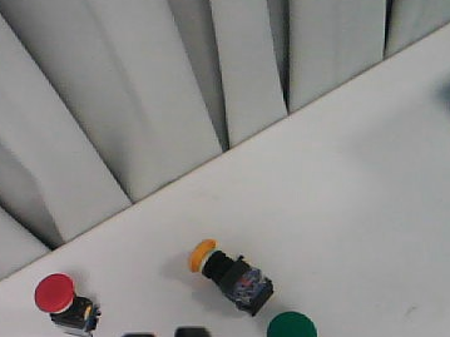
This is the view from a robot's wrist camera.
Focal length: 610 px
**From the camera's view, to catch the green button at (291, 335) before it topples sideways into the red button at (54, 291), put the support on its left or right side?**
left

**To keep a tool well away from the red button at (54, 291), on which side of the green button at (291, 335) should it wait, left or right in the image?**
right

